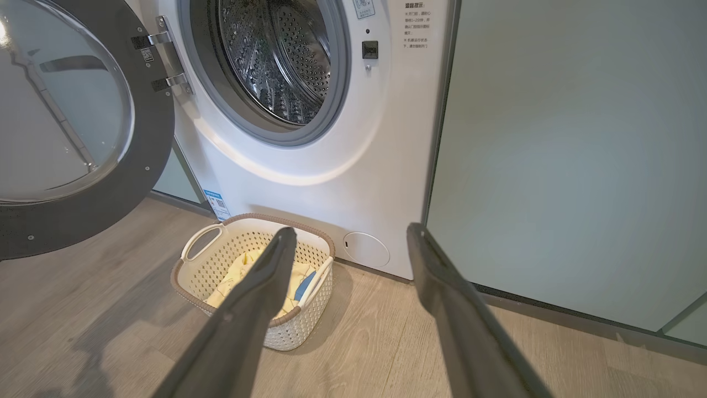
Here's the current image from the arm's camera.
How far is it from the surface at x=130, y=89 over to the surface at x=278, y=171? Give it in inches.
about 11.4 in
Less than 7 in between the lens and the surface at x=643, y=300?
no
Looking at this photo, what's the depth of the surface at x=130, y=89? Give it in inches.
about 17.6 in
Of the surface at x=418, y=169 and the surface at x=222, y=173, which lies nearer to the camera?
the surface at x=418, y=169
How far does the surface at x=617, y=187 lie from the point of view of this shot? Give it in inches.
about 12.7 in
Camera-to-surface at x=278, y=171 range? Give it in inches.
about 23.1 in
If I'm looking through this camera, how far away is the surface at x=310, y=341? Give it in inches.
about 21.1 in
